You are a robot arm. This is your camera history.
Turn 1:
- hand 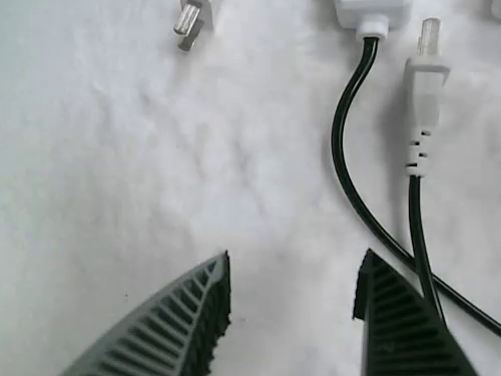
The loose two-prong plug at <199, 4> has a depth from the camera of 157 mm.
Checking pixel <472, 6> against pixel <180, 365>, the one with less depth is pixel <180, 365>.
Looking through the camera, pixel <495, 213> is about 137 mm away.
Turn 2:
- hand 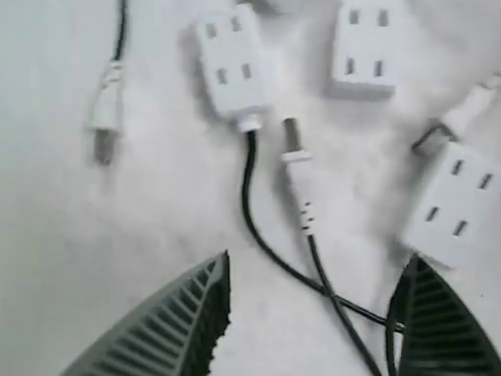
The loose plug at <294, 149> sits 183 mm from the camera.
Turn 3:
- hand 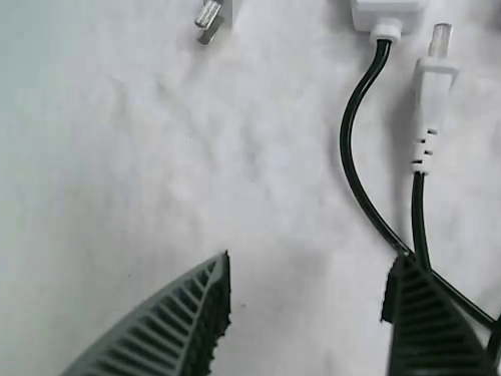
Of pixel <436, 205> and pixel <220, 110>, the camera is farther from pixel <220, 110>.
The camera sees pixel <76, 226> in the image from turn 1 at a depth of 172 mm.
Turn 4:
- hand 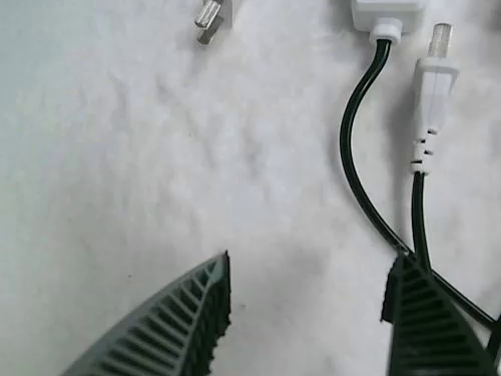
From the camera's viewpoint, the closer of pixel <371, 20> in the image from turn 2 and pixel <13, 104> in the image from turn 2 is pixel <371, 20> in the image from turn 2.
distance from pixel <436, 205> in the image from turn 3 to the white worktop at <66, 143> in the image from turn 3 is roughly 140 mm
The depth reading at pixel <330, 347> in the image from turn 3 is 143 mm.
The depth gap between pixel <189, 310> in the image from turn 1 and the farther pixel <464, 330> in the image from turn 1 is 28 mm.
